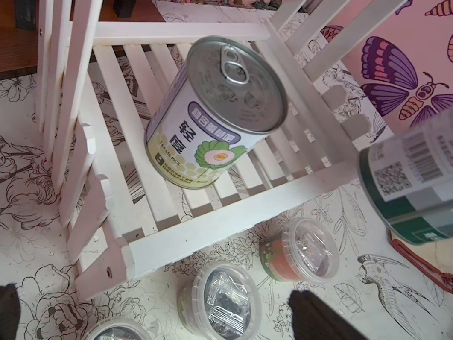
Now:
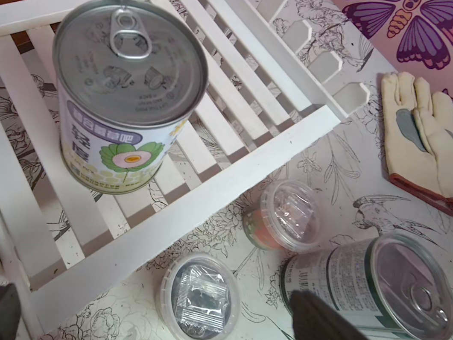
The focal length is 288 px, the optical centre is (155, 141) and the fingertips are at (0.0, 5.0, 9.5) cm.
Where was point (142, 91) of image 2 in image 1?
[243, 106]
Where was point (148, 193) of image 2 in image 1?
[207, 194]
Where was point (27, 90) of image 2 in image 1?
[122, 91]
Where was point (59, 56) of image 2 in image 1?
[188, 69]
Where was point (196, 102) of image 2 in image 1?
[278, 124]
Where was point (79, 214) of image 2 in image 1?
[155, 196]
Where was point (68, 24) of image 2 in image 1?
[193, 48]
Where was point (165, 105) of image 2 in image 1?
[258, 120]
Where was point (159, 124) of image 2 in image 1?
[255, 131]
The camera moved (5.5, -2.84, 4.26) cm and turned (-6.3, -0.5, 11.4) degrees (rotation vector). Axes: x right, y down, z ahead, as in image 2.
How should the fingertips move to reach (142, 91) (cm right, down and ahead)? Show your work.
In image 1: (243, 106)
Lens distortion: small
Corrected for the turn = (243, 106) rotated by (6.3, 0.5, -11.4) degrees = (236, 56)
Disparity in x = 236 - 142 = 94 px
Pixels from centre = 236 - 155 = 81 px
Depth = (focal length * move right - pixels from centre * move ahead) / disparity = (288 * 5.5 - 81 * 4.26) / 94 = (1584 - 345.06) / 94 = 1238.94 / 94 = 13.2 cm
Right of the camera ≈ -0.6 cm
Down from the camera ≈ -2.1 cm
Offset = (right, down, depth) - fingertips = (-0.6, -2.1, 13.2) - (0.0, 5.0, 9.5) = (-0.6, -7.1, 3.7) cm
Between the fingers? no
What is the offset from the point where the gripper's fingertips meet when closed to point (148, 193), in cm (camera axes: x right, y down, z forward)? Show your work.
In image 1: (207, 194)
Lens distortion: small
Corrected for the turn = (207, 194) rotated by (6.3, 0.5, -11.4) degrees = (215, 151)
Disparity in x = 215 - 148 = 67 px
Pixels from centre = 215 - 155 = 60 px
Depth = (focal length * move right - pixels from centre * move ahead) / disparity = (288 * 5.5 - 60 * 4.26) / 67 = (1584 - 255.6) / 67 = 1328.4 / 67 = 19.8 cm
Right of the camera ≈ -0.5 cm
Down from the camera ≈ 3.3 cm
Offset = (right, down, depth) - fingertips = (-0.5, 3.3, 19.8) - (0.0, 5.0, 9.5) = (-0.5, -1.7, 10.3) cm
Between the fingers? no
